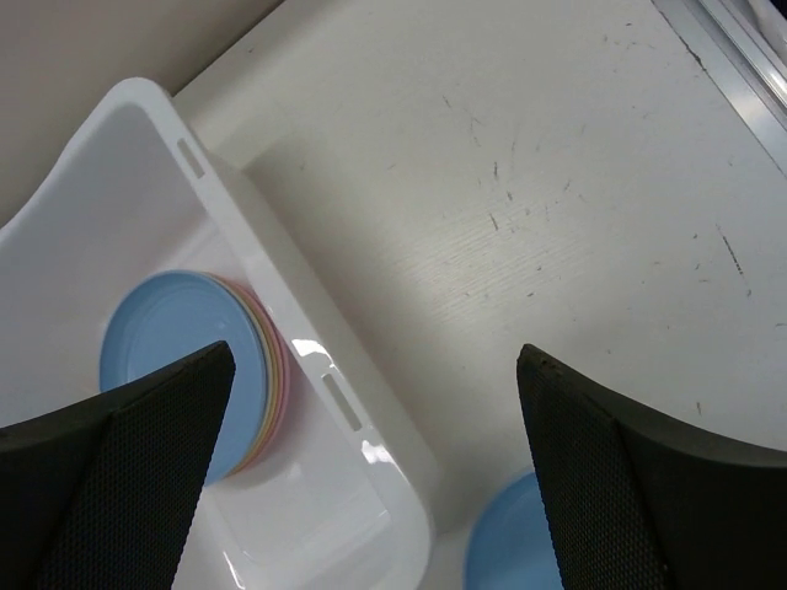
<question>How far should the hand move laterally to line up with the blue plate at (178, 312)? Report lengths in m.</question>
<answer>left 0.198</answer>
<question>Still short of the blue plate at (178, 312) after the jaws advance 0.1 m straight ahead? Answer yes or no.</question>
<answer>Yes</answer>
